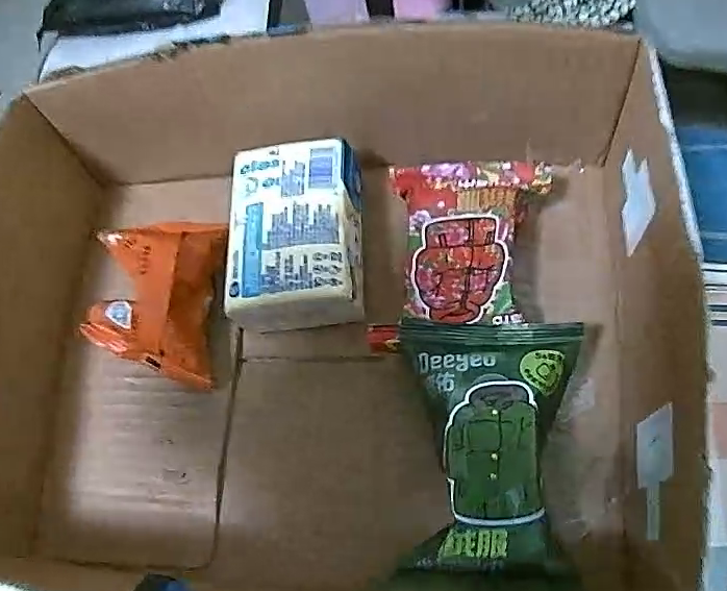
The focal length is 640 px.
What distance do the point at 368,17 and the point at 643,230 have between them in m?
0.806

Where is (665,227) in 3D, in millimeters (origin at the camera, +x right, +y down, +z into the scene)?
(117, -30, 236)

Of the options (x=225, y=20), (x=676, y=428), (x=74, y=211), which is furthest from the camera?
(x=225, y=20)

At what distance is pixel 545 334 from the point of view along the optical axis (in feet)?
0.892

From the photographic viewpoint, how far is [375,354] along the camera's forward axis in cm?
32.2

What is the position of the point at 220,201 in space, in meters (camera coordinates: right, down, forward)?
(-0.086, -0.057, 0.379)

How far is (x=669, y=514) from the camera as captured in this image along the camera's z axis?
0.206m

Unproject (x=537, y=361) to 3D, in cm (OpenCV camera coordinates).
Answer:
(7.2, 2.7, 26.1)

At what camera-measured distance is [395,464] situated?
298 millimetres

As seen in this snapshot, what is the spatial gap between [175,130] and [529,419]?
24.7 centimetres

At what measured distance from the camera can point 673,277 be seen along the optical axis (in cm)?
22.6

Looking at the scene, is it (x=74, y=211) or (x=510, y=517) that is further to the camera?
(x=74, y=211)

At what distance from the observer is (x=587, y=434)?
28.6cm

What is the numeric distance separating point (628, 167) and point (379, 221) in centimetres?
13.4

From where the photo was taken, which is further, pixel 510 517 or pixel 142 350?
pixel 142 350

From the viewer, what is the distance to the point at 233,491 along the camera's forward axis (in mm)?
306

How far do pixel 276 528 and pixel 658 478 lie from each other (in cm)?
17.7

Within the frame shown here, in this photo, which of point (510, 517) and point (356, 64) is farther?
point (356, 64)

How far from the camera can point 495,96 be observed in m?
0.307

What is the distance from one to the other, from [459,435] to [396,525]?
0.068m

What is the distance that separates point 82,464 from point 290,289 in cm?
15.5

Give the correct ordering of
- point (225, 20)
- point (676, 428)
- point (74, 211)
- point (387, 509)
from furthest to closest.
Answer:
point (225, 20) > point (74, 211) > point (387, 509) > point (676, 428)

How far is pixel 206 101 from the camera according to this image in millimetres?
327
